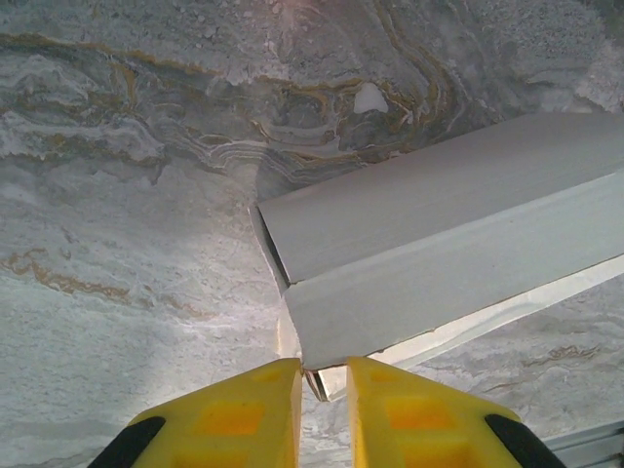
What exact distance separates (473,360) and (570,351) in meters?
0.094

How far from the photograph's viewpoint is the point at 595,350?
0.325 metres

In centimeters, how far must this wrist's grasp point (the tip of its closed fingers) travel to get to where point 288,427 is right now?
2.9

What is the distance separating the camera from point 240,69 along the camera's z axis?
0.210 metres

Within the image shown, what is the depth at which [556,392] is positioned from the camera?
0.327m

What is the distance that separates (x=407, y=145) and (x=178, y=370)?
0.206 meters

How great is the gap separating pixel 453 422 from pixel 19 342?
0.253m

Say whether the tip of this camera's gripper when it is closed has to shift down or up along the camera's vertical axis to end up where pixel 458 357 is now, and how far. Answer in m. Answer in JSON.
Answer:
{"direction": "down", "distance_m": 0.060}

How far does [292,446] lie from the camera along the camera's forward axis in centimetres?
7.5

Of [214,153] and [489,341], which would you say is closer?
[214,153]

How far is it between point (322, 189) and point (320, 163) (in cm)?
2.3

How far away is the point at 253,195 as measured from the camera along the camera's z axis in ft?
0.750

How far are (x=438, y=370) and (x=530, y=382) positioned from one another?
9.2 cm

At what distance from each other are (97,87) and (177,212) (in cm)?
7.6

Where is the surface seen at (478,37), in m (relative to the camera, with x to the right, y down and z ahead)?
(0.100, -0.122, 0.234)

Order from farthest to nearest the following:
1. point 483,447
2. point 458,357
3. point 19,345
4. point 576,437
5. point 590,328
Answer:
point 576,437 → point 590,328 → point 458,357 → point 19,345 → point 483,447

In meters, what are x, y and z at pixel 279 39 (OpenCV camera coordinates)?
(-0.021, -0.108, 0.210)

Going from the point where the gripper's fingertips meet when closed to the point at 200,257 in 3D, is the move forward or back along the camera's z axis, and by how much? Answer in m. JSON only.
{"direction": "forward", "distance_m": 0.138}

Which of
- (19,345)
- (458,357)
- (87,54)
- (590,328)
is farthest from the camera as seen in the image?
(590,328)

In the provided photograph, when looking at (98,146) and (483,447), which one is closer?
(483,447)

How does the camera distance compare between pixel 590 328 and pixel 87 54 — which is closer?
pixel 87 54

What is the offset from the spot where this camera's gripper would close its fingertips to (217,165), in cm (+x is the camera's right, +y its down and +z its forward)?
(-5.8, -7.5, 12.7)

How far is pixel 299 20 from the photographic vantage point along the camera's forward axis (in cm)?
21.0

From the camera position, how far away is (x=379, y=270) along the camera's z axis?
132 mm

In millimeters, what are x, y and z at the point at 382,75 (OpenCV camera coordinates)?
(39, -95, 227)

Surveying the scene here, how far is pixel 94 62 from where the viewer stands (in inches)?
7.63

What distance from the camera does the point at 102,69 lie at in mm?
195
